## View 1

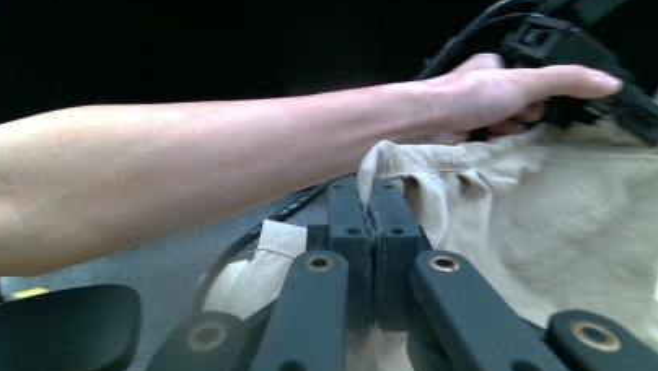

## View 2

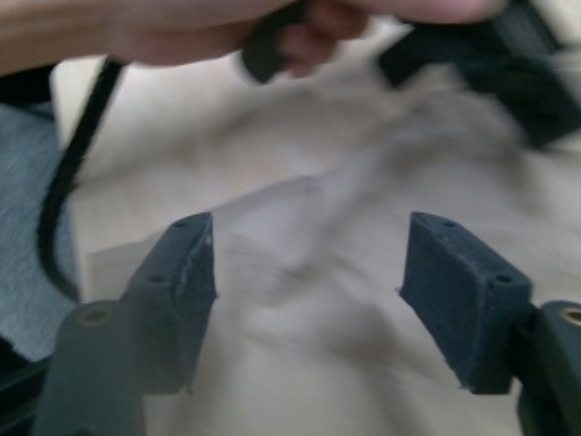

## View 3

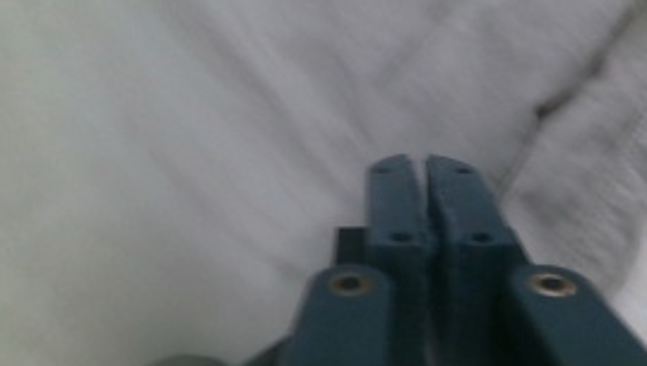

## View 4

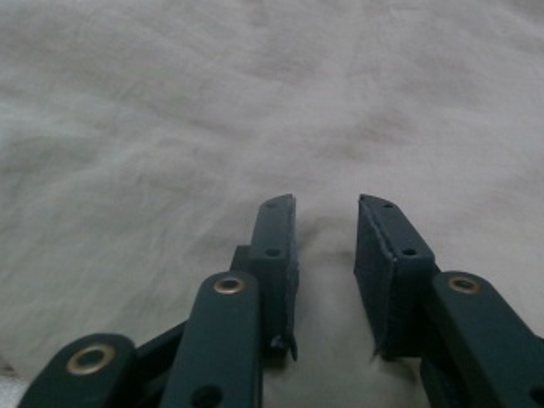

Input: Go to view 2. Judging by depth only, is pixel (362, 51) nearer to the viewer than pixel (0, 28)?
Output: No.
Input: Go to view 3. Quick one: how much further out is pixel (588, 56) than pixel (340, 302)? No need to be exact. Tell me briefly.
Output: Pixel (588, 56) is 5 centimetres farther back.
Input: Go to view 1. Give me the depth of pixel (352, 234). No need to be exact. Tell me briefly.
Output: It's about 8 centimetres away.
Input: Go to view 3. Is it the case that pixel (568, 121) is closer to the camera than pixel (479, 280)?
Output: No.
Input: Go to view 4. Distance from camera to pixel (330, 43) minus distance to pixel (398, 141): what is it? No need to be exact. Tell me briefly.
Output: 3 centimetres behind.
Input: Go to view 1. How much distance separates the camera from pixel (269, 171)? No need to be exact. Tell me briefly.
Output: Maybe 21 centimetres.
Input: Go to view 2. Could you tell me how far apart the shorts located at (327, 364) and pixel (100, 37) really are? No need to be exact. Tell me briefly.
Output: Looks like 17 centimetres.
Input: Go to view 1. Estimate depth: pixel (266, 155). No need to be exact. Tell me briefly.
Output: Maybe 21 centimetres.
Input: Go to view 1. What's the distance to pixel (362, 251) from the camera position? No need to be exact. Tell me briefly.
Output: About 8 centimetres.
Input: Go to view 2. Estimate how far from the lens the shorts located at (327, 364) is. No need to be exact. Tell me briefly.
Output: I'd say 15 centimetres.
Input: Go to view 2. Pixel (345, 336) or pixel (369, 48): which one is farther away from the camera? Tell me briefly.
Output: Pixel (369, 48) is the farther one.
